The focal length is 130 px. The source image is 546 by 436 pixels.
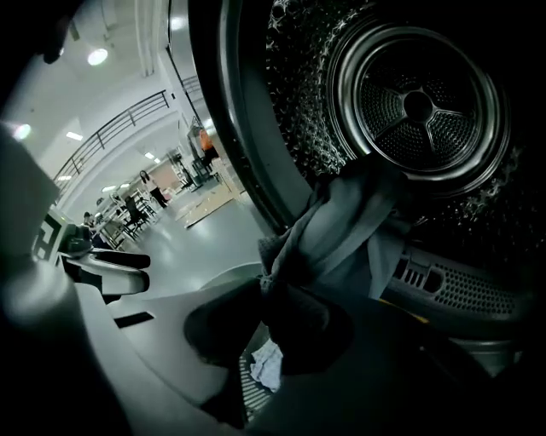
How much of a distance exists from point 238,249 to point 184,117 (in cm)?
412.7

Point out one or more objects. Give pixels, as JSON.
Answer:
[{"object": "grey garment", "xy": [341, 231]}, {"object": "drum", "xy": [418, 103]}]

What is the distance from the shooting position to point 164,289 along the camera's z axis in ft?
2.200

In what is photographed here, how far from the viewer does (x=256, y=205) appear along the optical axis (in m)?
0.211

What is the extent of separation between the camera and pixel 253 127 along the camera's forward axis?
0.125 meters

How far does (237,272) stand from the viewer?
26.1 centimetres

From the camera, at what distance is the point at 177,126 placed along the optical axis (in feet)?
10.950

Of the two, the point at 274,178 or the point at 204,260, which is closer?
the point at 274,178

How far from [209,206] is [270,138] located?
1.653 meters

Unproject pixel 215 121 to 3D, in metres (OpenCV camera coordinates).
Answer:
(-0.076, -0.121, 0.134)

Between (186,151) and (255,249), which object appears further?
(186,151)

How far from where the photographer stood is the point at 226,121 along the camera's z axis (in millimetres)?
133

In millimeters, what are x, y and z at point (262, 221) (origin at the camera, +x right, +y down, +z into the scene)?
(-23, 13, 246)

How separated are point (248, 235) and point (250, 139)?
0.736 meters

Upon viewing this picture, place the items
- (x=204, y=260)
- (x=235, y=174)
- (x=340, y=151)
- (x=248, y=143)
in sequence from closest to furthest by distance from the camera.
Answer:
(x=248, y=143)
(x=235, y=174)
(x=340, y=151)
(x=204, y=260)

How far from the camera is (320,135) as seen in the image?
0.350 metres

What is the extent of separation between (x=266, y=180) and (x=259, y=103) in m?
0.093

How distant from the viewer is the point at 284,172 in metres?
0.169
